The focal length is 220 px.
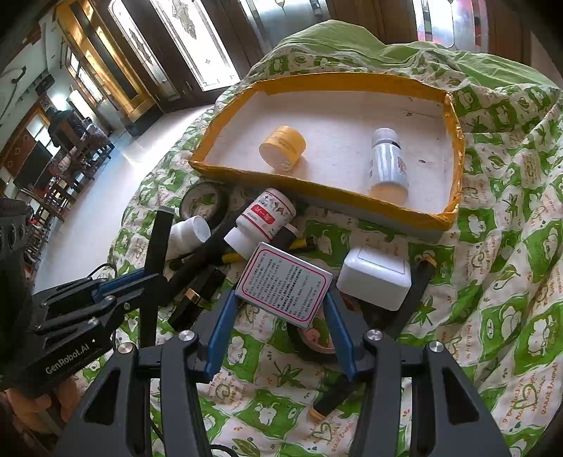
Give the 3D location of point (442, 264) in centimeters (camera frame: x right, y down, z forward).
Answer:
(13.0, 2.3, 13.7)

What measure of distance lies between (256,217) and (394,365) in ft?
0.466

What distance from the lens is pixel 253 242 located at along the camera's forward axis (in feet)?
0.569

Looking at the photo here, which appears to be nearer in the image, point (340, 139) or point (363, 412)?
point (363, 412)

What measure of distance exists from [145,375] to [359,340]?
0.087m

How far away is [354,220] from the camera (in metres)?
0.175

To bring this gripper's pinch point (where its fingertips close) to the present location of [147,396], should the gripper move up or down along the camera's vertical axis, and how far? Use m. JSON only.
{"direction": "down", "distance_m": 0.026}

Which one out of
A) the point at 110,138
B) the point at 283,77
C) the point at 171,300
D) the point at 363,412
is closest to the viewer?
the point at 363,412

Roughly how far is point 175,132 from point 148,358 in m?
2.054

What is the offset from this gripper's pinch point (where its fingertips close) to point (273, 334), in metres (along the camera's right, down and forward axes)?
(-0.006, 0.039, 0.024)

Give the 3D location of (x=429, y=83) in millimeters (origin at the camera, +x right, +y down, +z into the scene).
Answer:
(212, -217, 192)

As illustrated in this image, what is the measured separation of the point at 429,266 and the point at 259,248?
0.416 feet

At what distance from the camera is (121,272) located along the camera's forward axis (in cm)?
22.3

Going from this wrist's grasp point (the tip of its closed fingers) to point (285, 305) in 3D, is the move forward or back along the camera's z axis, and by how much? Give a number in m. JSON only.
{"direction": "back", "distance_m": 0.019}

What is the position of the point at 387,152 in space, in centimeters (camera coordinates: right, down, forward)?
(9.2, -7.2, 15.8)

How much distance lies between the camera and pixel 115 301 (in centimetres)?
10.3

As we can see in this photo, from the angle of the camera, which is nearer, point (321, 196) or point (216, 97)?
point (321, 196)

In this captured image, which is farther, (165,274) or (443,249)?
(165,274)

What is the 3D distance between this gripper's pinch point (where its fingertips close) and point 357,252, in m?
0.057

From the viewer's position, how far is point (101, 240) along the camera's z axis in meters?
1.254

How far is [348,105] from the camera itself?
0.243 meters

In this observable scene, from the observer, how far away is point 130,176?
1562mm

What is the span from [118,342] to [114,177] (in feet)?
7.789

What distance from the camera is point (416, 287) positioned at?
5.17 inches

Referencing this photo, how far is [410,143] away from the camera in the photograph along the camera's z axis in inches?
7.46

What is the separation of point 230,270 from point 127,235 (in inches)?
7.27

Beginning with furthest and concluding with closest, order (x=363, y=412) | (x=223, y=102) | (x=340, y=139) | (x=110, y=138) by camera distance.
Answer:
(x=110, y=138), (x=223, y=102), (x=340, y=139), (x=363, y=412)
